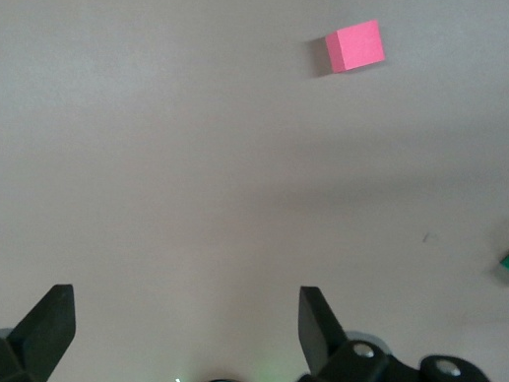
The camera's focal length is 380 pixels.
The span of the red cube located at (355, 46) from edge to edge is 7.4 cm.
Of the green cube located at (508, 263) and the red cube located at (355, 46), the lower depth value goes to the red cube.
